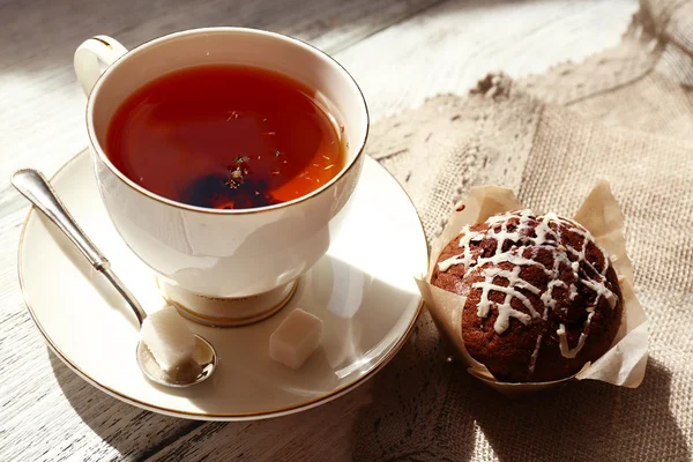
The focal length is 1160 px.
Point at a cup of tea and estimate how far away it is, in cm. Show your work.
Location: (224, 159)
Endpoints: (162, 37), (289, 296)
Size in pixels = √((289 - 162)² + (296 - 37)²) = 288 px
Physical size ≈ 10.1 cm
Distance from the camera = focal length × physical size / size in pixels = 1160 × 10.1 / 288 = 40.7 cm
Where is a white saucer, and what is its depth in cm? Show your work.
Location: (244, 370)
Endpoints: (29, 307), (420, 304)
Size in pixels = √((420 - 29)² + (307 - 304)²) = 391 px
Physical size ≈ 14.0 cm
Distance from the camera = focal length × physical size / size in pixels = 1160 × 14.0 / 391 = 41.5 cm
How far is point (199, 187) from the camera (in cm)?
39.6
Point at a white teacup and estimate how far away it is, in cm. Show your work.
Location: (213, 238)
Endpoints: (178, 32), (263, 317)
Size in pixels = √((263 - 178)² + (317 - 32)²) = 297 px
Physical size ≈ 10.1 cm
Distance from the camera = focal length × physical size / size in pixels = 1160 × 10.1 / 297 = 39.4 cm
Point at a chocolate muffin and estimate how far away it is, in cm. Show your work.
Location: (533, 296)
Endpoints: (459, 236), (604, 351)
Size in pixels = √((604 - 459)² + (351 - 236)²) = 185 px
Physical size ≈ 6.5 cm
Distance from the camera = focal length × physical size / size in pixels = 1160 × 6.5 / 185 = 40.8 cm
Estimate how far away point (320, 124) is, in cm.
42.5
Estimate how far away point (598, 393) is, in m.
0.422
